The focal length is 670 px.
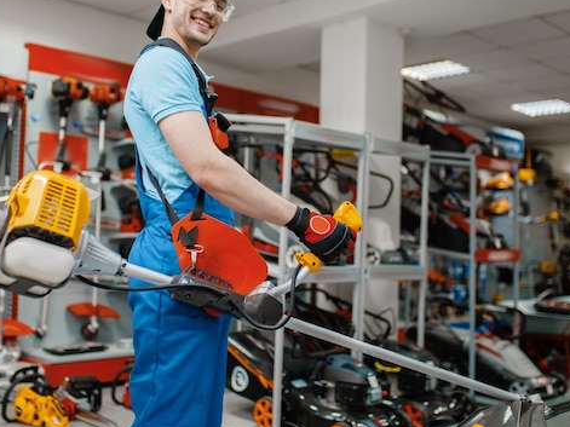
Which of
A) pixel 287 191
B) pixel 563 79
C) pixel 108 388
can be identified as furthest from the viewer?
pixel 563 79

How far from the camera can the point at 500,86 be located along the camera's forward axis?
8841mm

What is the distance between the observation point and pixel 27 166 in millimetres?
5559

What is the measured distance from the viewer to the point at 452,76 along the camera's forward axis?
27.6ft

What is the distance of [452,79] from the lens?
853cm

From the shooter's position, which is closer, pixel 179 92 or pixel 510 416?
pixel 179 92

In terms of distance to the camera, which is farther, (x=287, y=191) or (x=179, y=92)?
(x=287, y=191)

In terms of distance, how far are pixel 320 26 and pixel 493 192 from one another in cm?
451

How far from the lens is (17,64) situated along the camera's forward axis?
532 cm

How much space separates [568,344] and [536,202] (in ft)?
20.3

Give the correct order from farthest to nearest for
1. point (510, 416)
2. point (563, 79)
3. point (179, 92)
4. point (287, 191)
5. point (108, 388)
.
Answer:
point (563, 79) → point (108, 388) → point (287, 191) → point (510, 416) → point (179, 92)

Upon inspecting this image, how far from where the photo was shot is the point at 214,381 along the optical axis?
1.75m

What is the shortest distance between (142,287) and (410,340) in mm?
4437

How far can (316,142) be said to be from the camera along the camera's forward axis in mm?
4416

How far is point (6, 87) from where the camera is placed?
199 inches

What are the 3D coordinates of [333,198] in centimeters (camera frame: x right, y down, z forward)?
(42, -13, 580)

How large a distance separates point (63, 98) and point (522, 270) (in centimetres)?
899

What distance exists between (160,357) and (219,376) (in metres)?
0.19

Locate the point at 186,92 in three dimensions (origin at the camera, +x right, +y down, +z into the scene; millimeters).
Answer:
(-238, -294, 1617)

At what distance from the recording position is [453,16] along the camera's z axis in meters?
5.48

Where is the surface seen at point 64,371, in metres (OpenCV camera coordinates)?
(-1.69, 1.22, 5.14)

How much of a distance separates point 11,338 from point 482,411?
3.98 metres

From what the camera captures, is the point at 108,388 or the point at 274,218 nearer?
the point at 274,218
